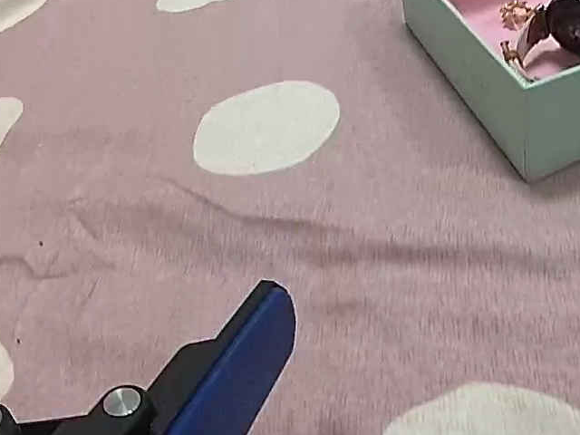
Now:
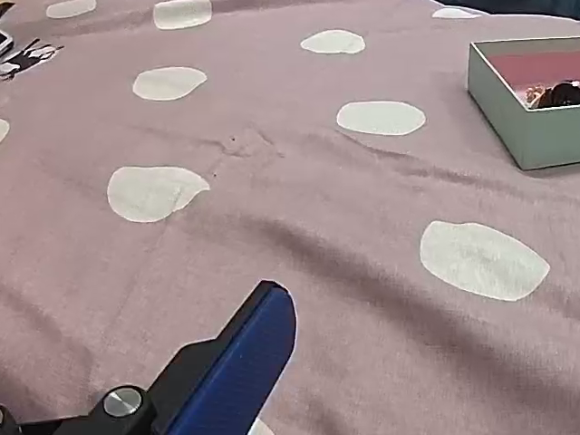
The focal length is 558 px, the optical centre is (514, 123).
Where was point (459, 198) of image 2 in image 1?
[426, 310]
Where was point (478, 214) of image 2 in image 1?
[472, 349]
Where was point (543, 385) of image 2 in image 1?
out of view
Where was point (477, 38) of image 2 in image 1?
out of view
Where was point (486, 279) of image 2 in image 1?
out of view
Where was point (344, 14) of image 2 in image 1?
out of view
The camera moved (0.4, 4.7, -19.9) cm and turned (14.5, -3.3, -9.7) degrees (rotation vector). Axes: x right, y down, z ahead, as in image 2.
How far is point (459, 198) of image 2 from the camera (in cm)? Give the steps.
Same point in image 1: (426, 310)
Lens distortion: too large to triangulate
Depth by eye ≈ 34.7 cm
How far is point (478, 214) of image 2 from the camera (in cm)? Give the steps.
Same point in image 1: (472, 349)
Lens distortion: too large to triangulate
Depth by eye ≈ 33.5 cm
